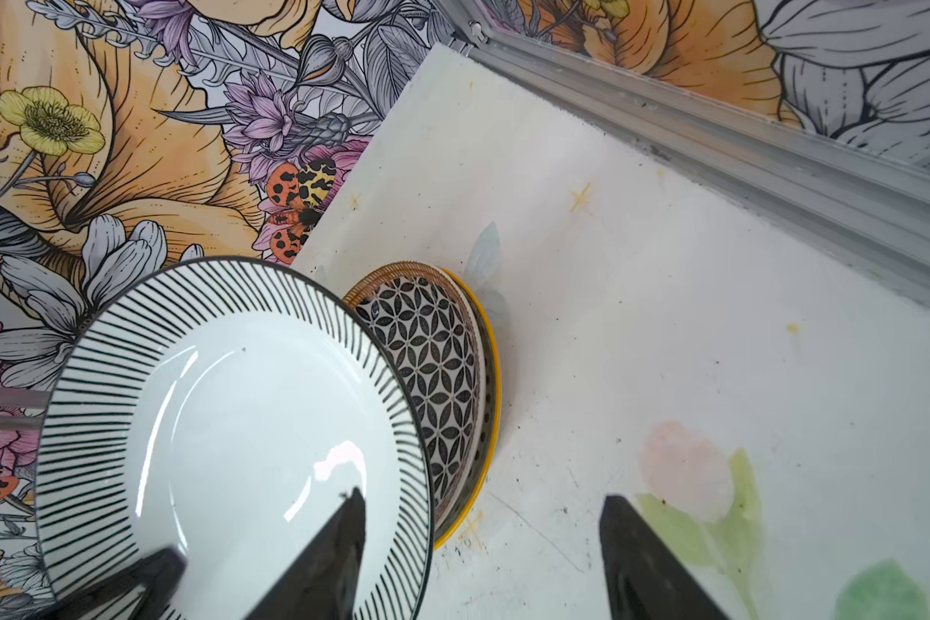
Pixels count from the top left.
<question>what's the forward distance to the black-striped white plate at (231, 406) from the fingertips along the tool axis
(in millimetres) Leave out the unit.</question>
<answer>95</answer>
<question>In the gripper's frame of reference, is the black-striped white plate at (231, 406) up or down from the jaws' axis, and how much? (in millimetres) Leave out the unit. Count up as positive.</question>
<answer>-49</answer>
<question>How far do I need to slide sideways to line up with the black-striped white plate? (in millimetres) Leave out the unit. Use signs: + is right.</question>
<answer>-130</answer>
